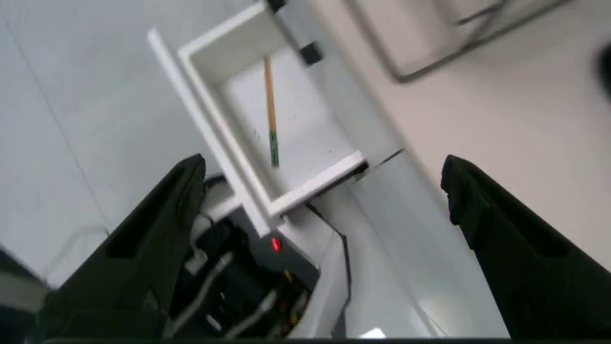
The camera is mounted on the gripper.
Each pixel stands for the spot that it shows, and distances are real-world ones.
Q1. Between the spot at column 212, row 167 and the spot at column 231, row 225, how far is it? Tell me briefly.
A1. About 30.4 centimetres.

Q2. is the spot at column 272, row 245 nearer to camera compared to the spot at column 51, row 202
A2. Yes.

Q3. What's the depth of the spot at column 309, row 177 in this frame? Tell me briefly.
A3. 63.8 centimetres from the camera.

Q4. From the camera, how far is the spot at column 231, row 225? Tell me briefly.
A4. I'd say 80.9 centimetres.

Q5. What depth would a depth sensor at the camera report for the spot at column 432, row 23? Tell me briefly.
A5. It's 21.9 centimetres away.

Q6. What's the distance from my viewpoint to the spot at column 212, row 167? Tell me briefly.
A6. Its depth is about 104.4 centimetres.

